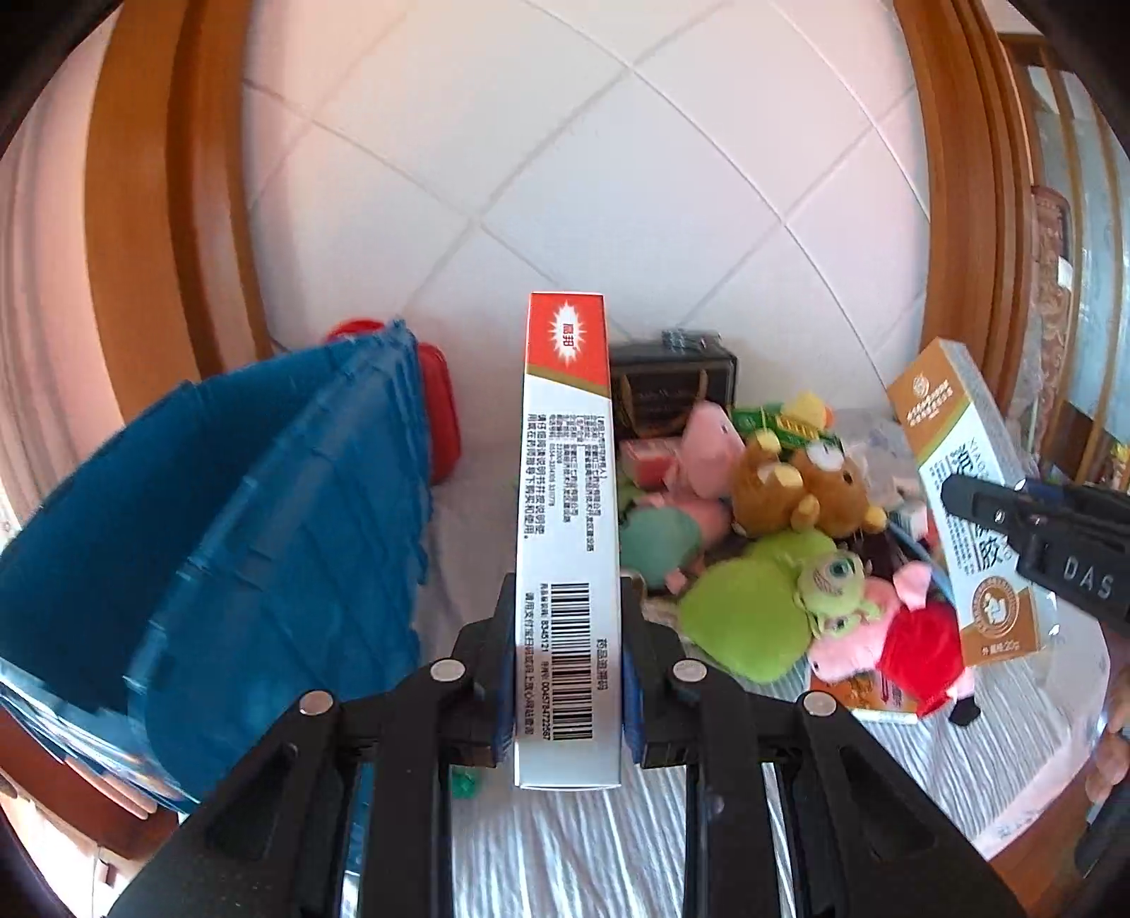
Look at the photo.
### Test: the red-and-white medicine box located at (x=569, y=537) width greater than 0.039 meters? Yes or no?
No

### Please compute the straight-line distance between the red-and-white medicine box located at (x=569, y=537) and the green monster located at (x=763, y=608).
Somewhere around 12.1 inches.

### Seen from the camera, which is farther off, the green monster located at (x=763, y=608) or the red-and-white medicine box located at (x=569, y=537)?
It's the green monster.

